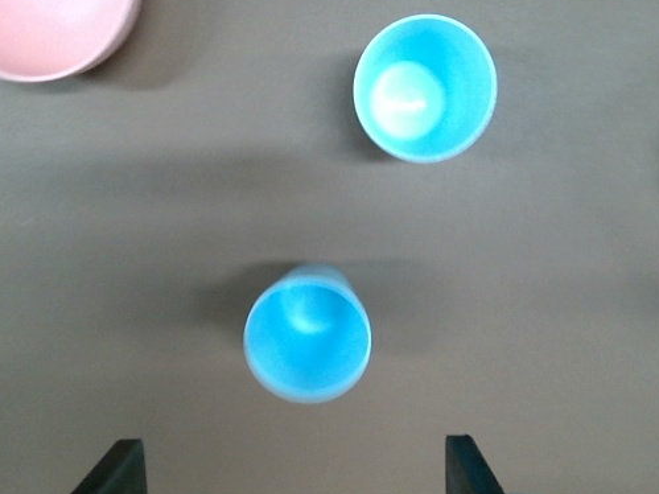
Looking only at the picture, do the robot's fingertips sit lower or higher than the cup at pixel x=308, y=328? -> lower
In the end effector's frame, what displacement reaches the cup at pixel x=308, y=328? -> left 0.004m / down 0.022m / forward 0.231m
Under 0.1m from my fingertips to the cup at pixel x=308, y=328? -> no
